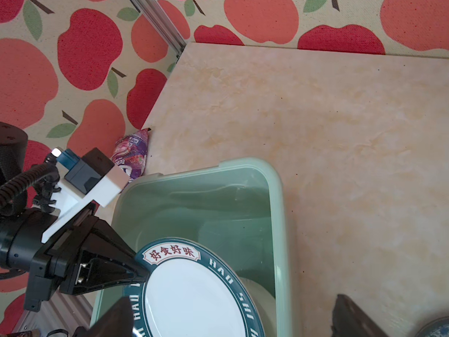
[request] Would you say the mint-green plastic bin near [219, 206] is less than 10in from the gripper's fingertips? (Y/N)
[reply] N
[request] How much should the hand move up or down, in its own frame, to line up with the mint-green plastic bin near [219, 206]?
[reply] 6.2in down
